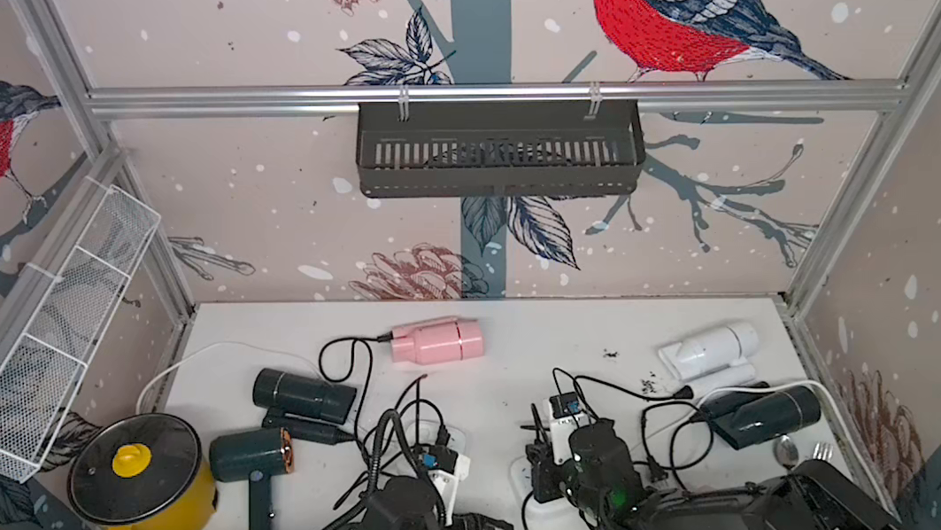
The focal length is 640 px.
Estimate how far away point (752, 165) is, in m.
1.055
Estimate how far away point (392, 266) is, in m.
1.221
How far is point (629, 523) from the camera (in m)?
0.713
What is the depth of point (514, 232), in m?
1.173
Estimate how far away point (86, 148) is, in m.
0.976
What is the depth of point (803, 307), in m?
1.256
